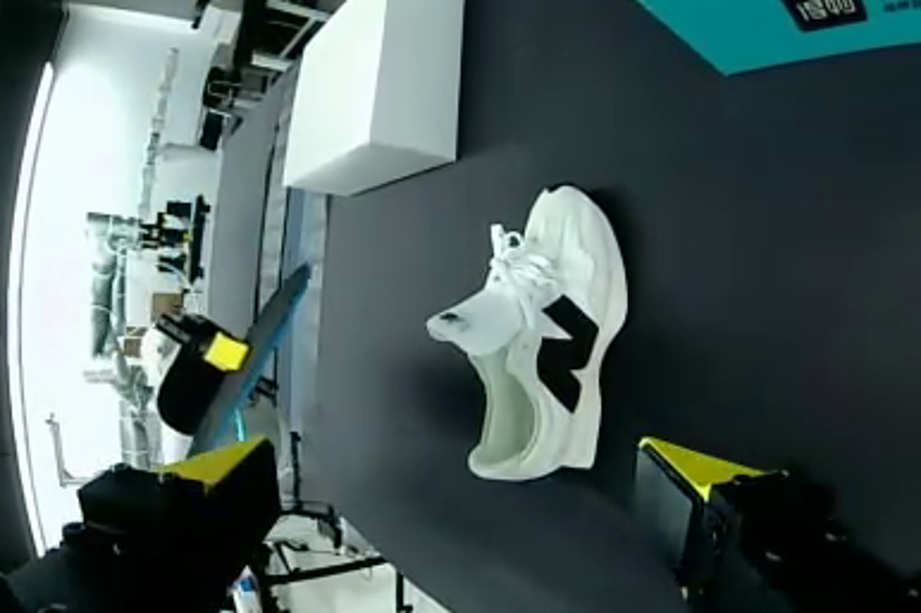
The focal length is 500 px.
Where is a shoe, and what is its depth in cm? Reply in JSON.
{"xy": [535, 327], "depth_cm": 43.6}
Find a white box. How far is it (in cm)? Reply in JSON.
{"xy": [378, 94], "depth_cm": 62.7}
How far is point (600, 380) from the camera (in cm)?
47.7
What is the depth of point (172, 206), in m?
3.524
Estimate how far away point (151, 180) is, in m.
3.437
